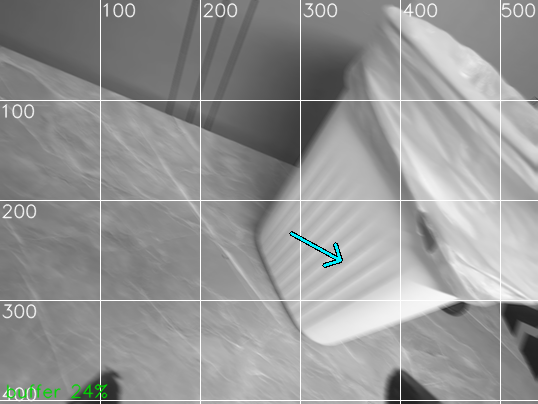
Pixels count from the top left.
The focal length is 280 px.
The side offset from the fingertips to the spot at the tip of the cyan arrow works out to 3.7 in to the right.
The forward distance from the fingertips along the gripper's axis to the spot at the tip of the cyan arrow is 7.3 in.
